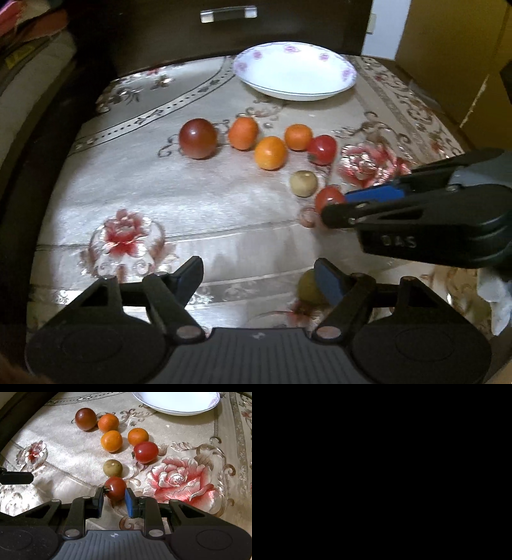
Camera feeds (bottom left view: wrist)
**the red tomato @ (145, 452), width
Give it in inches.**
Approx. 1.3 inches.

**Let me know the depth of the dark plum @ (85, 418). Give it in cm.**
Approx. 23.5 centimeters.

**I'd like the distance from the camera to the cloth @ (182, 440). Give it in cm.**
Approx. 20.2 centimeters.

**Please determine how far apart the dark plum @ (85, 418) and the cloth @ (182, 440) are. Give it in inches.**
Approx. 6.4 inches.

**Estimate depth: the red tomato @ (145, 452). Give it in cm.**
Approx. 18.0 centimeters.

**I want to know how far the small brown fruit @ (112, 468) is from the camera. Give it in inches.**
Approx. 7.0 inches.

